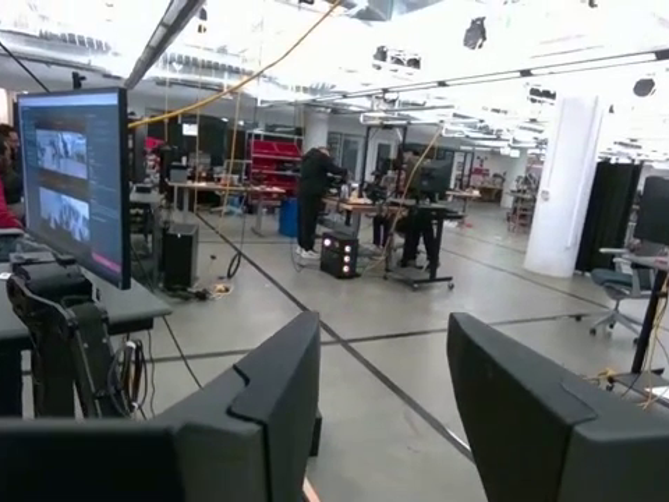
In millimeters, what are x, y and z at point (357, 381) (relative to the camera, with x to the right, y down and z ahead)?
(159, 892, 3090)

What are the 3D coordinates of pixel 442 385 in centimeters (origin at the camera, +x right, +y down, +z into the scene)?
(76.2, 94.6, 315.9)

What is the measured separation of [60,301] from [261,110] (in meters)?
5.728

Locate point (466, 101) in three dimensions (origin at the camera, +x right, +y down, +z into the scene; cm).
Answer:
(173.0, -196.5, 588.7)

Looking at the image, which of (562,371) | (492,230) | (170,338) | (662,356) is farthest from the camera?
(492,230)

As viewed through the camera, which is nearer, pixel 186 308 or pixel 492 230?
pixel 186 308

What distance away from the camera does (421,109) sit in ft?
19.554

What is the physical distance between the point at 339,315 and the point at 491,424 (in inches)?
164.71

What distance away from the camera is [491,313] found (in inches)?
186.69

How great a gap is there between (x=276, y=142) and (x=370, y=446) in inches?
177.82

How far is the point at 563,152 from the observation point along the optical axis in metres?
5.759

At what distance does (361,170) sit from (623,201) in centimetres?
344.1

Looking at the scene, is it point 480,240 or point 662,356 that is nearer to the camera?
point 662,356

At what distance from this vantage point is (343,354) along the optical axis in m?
3.451

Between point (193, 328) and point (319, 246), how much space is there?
8.501 feet

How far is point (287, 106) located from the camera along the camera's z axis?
6.010 metres

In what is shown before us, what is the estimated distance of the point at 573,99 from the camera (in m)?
5.589

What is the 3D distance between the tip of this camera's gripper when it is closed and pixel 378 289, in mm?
5092

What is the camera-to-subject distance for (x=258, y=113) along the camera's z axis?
19.433 ft

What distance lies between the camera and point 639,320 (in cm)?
467.7

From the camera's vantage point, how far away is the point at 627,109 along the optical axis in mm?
5227

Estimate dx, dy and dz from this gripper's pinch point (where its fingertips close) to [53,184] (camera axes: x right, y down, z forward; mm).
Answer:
(-761, -196, 1101)

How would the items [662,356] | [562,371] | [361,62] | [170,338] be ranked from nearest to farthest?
[562,371]
[170,338]
[662,356]
[361,62]

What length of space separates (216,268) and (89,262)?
404.9 cm

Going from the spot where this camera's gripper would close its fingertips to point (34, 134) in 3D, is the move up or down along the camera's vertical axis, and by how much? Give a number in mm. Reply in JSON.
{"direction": "up", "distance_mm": 346}

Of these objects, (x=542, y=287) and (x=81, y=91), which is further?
(x=542, y=287)

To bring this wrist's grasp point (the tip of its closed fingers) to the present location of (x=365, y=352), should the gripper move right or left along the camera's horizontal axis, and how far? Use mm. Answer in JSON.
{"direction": "right", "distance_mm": 236}
